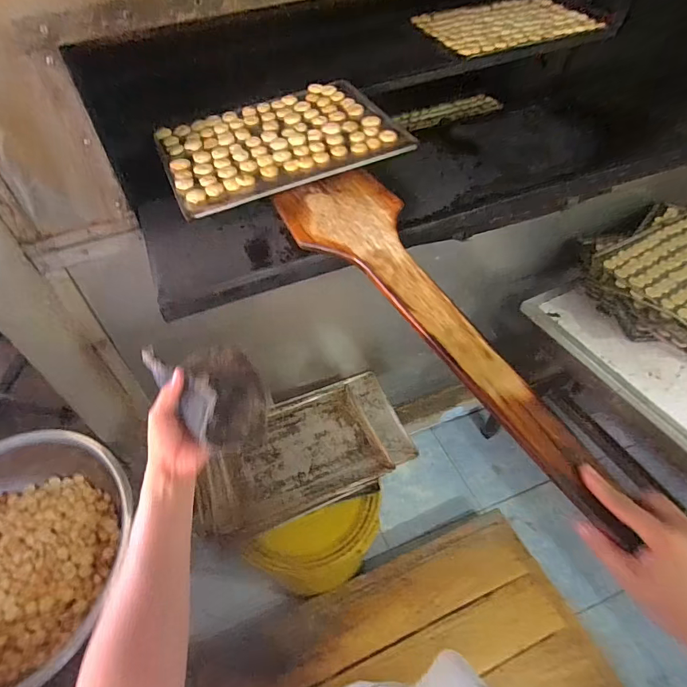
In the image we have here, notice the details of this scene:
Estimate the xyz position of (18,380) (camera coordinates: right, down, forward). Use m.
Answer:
(-1.248, 0.140, 1.544)

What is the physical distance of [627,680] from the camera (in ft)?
4.574

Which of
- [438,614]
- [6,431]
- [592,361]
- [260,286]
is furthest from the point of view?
[6,431]

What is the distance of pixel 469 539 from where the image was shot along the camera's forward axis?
149.3 cm

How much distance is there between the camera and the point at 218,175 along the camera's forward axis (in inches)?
30.99

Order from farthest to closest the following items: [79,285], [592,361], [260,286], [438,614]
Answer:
[438,614] → [592,361] → [79,285] → [260,286]

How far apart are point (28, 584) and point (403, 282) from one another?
123.9 centimetres

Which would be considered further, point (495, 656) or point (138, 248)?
point (495, 656)

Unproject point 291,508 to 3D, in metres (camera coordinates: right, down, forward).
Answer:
(-0.148, 0.453, 1.163)

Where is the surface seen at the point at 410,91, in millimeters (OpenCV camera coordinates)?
(248, -968, 1692)

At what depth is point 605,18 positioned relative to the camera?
129.6 cm

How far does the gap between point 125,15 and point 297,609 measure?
60.60 inches

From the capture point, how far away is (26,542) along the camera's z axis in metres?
1.106

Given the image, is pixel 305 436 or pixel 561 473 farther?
pixel 305 436

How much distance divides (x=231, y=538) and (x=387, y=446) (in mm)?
506

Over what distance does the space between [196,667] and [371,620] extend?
0.554m

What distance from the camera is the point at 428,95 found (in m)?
1.701

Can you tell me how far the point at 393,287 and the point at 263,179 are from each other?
34.2 centimetres

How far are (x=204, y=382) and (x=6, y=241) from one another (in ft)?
1.629

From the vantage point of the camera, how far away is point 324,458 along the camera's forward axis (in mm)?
1247

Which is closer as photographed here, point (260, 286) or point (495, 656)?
point (260, 286)

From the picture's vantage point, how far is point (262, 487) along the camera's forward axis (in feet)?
3.886

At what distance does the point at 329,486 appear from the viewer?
1181 millimetres
